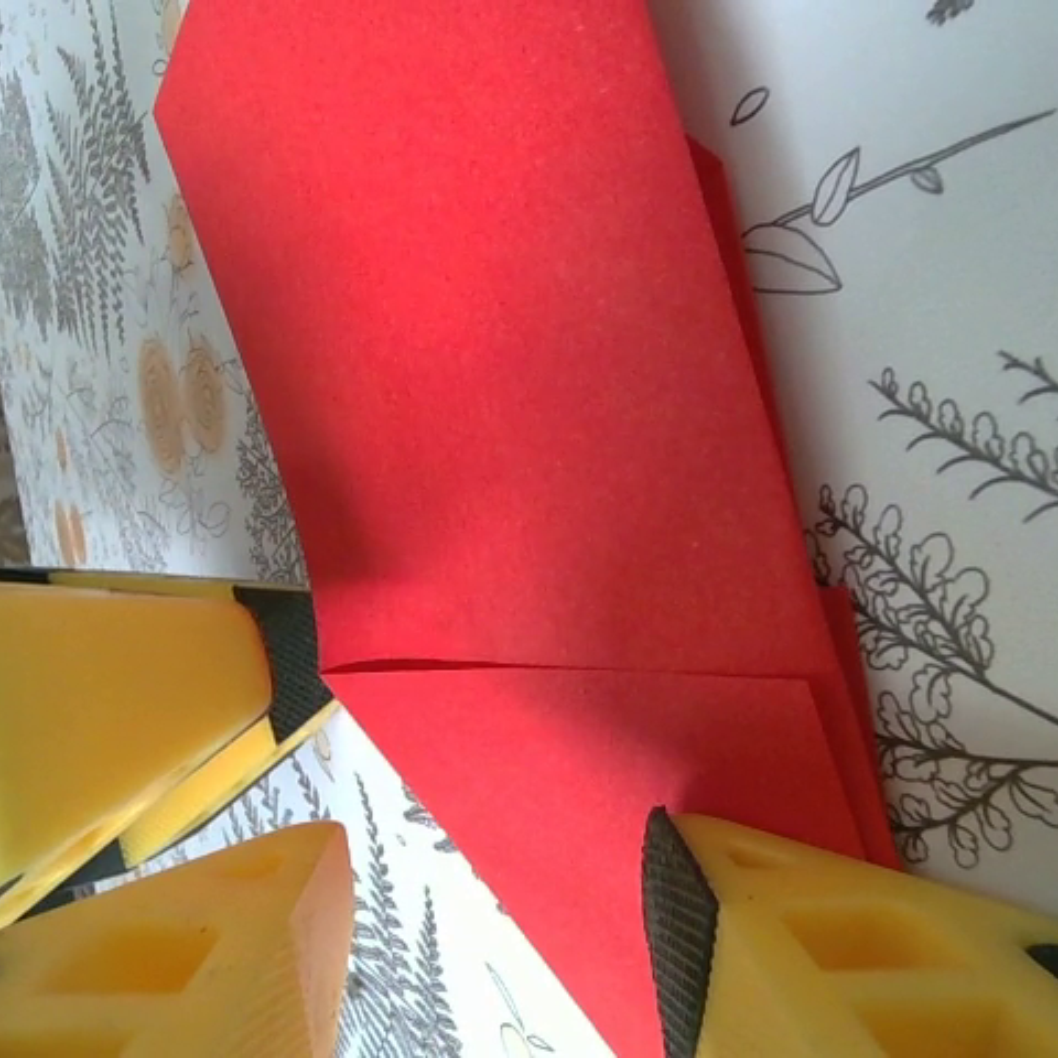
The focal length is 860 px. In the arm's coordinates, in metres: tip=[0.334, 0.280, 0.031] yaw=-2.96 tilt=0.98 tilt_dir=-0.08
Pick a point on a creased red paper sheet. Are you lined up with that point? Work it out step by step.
Creased red paper sheet: pixel (441, 192)
Going straight down, the gripper lands at: (616, 808)
Gap right in the image: about -0.026 m
Gap up in the image: about 0.072 m
Image right, in the arm's axes = (cos(yaw), sin(yaw)) = (cos(-2.96), sin(-2.96)) = (-0.984, -0.181)
Image up, in the arm's axes = (-sin(yaw), cos(yaw)) = (0.181, -0.984)
Move = gap right * image right + gap up * image up = -0.026 * (-0.984, -0.181) + 0.072 * (0.181, -0.984) = (0.039, -0.066) m
Goal = tip + move = (0.334, 0.280) + (0.039, -0.066) = (0.373, 0.214) m
Distance to move = sqrt(0.039^2 + (-0.066)^2) = 0.077 m
Lined up (within 0.02 m)? 0.077 >= 0.02, so no
